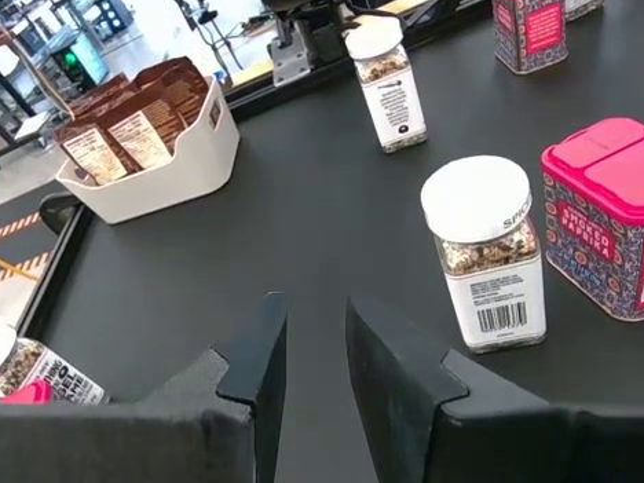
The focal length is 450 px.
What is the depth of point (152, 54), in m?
4.352
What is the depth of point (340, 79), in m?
0.566
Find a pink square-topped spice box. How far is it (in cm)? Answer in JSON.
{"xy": [626, 178], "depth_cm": 19.6}
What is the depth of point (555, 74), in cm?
39.7
